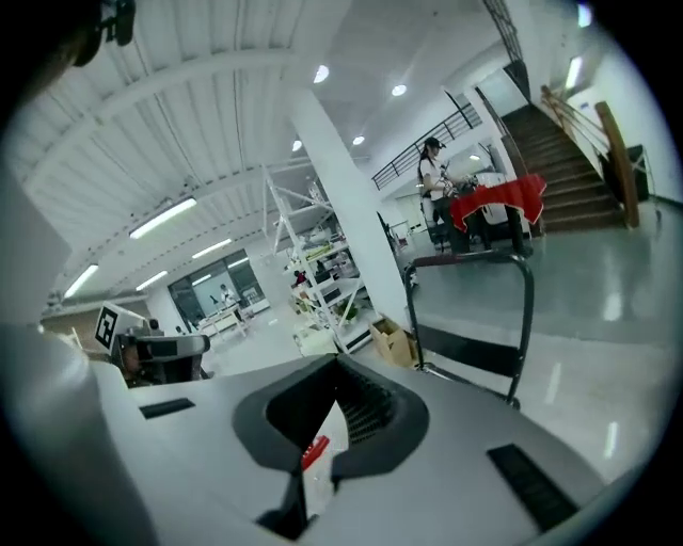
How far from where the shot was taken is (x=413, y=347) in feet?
3.562

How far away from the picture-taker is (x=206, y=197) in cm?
208.7

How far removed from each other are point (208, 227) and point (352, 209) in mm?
4108

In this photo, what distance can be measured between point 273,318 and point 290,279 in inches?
82.23

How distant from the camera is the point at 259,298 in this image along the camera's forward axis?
5.620 m

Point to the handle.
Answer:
(469, 260)

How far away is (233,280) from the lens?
528.7cm

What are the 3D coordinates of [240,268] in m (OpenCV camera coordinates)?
(-3.545, -0.286, 5.393)

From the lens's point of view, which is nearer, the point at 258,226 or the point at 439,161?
the point at 439,161

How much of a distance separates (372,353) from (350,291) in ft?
2.052

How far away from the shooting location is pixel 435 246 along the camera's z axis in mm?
2922

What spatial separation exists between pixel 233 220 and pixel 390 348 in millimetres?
4681

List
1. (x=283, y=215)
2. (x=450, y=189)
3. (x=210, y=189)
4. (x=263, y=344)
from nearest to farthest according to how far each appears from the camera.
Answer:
(x=283, y=215) → (x=450, y=189) → (x=210, y=189) → (x=263, y=344)

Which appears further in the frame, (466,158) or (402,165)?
(402,165)

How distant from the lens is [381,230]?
4.256 ft

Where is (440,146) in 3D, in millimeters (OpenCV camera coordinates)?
(1294, -1633, 1503)

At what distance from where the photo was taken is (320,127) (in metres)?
1.122

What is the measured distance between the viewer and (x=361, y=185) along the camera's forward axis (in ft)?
4.058
